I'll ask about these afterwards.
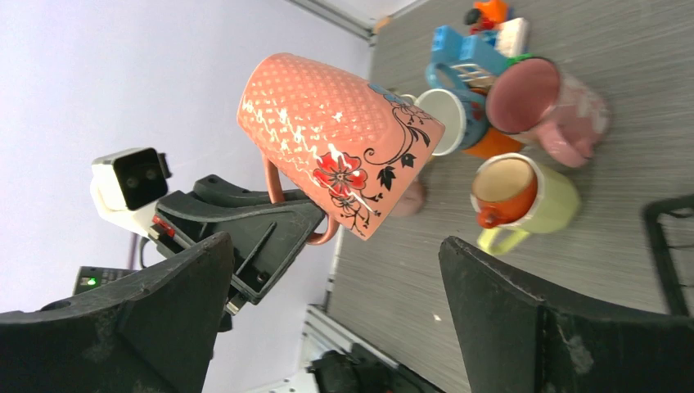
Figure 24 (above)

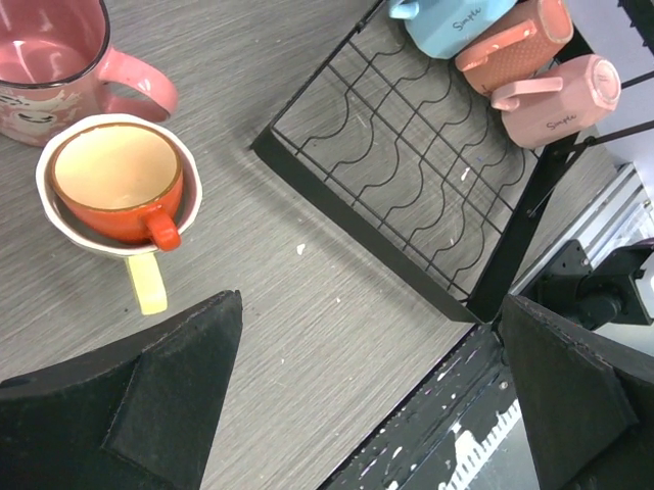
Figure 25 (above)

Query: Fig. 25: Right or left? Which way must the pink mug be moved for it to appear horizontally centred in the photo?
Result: left
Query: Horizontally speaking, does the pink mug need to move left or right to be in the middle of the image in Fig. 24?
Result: left
